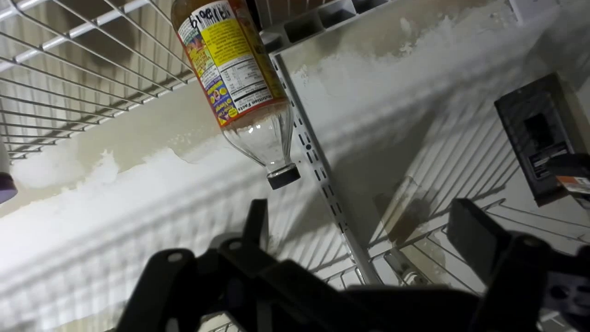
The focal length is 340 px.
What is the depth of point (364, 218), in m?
0.56
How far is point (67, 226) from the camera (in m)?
0.55
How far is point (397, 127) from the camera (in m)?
0.55
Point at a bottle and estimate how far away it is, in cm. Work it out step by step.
Location: (235, 65)
Edges: (209, 102), (274, 72)
Size in the image = √((274 - 209)² + (102 - 72)²) = 72 px
True size ≈ 6.3 cm
Distance = focal length × true size / size in the image = 340 × 6.3 / 72 = 29.8 cm
